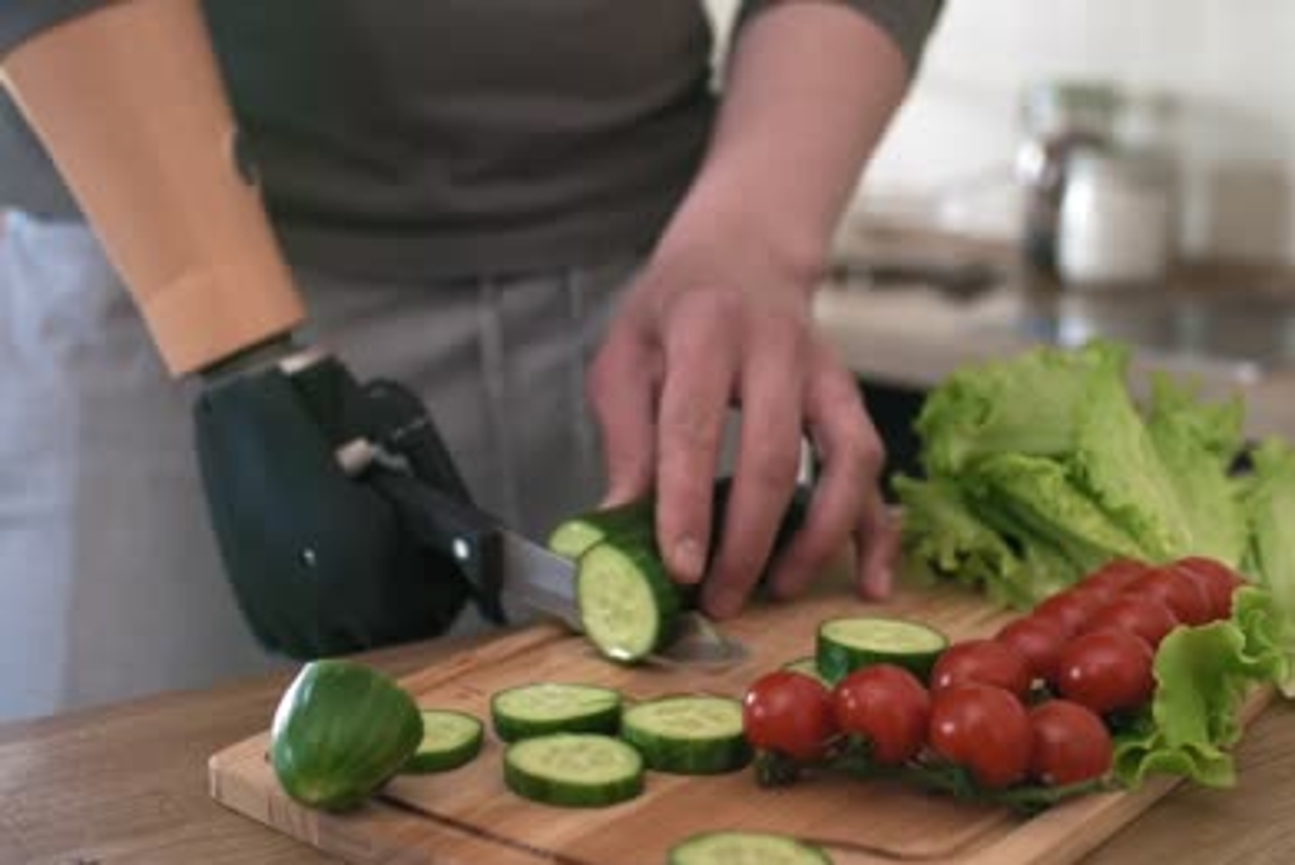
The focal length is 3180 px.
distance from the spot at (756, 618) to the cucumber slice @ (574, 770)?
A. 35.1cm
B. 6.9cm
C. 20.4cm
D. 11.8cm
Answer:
C.
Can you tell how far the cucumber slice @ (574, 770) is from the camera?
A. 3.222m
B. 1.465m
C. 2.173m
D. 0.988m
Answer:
D.
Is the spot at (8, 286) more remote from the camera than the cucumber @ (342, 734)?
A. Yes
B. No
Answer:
A.
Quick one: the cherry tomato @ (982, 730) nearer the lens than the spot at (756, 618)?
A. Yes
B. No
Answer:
A.
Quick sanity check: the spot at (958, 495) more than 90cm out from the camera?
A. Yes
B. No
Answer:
A.
